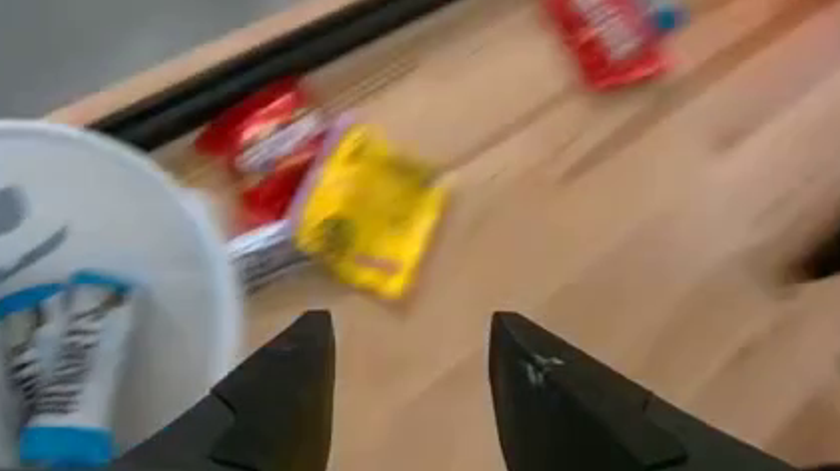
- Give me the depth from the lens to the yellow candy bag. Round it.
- Approx. 35 cm.
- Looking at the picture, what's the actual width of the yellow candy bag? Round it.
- Approx. 7 cm.
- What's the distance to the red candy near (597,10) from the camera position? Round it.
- Approx. 44 cm.
